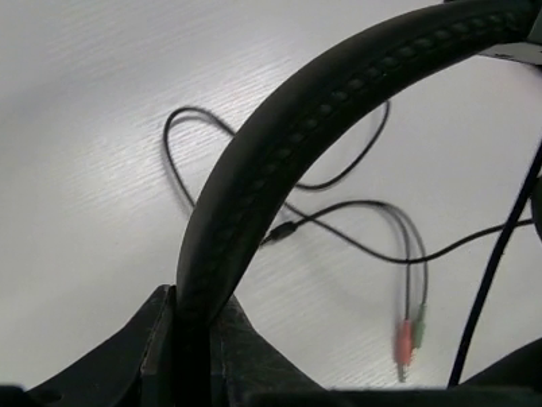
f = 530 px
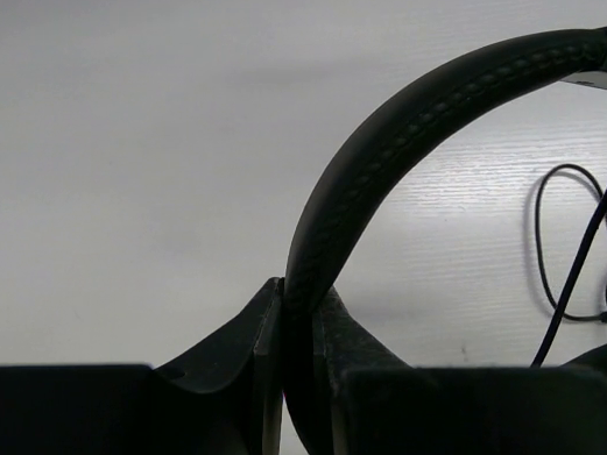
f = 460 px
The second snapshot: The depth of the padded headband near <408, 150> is 10.2 cm.
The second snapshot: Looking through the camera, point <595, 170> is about 33.3 cm away.
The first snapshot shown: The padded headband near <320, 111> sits 10.5 cm from the camera.
